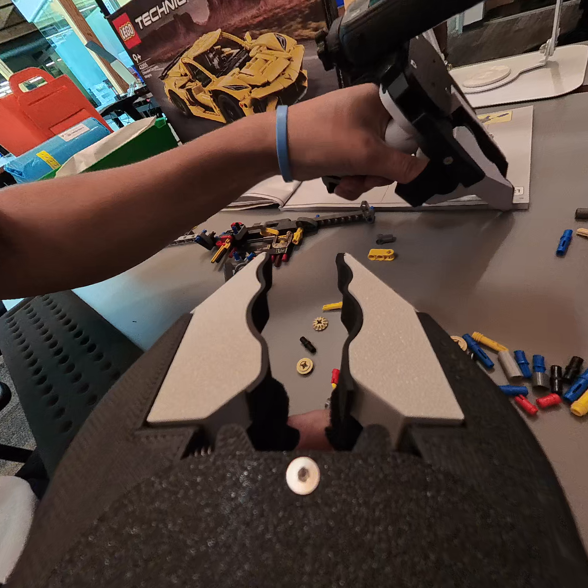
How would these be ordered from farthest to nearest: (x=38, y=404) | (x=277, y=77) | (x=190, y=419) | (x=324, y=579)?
(x=277, y=77), (x=38, y=404), (x=190, y=419), (x=324, y=579)

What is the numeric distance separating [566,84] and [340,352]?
0.44 metres

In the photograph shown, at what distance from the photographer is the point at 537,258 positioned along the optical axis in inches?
7.70

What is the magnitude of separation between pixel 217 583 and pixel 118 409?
0.04m

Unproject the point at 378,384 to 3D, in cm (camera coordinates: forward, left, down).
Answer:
(6.9, -2.2, 2.3)

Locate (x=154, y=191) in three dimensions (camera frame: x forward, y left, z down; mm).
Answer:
(233, 114, -85)

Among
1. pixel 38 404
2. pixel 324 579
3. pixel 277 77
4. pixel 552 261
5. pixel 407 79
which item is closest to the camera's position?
pixel 324 579

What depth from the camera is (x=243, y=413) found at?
0.07 m

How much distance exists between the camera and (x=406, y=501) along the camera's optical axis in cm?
4.6

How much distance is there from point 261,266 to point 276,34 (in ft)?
1.57

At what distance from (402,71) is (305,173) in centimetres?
9.5

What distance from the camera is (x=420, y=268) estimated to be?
0.757ft

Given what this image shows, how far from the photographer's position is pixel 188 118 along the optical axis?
57.5 centimetres

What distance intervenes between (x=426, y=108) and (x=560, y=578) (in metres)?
0.21

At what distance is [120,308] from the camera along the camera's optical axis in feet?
1.20

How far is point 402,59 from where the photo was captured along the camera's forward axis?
0.16 metres

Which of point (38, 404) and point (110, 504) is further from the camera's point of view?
point (38, 404)

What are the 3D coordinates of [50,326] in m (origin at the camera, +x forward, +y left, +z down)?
(0.352, 0.291, 0.039)

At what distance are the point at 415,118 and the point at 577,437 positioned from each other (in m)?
0.20

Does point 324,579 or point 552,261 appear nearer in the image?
point 324,579

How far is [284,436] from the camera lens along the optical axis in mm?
178

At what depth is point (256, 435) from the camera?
0.18m

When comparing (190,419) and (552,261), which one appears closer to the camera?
(190,419)
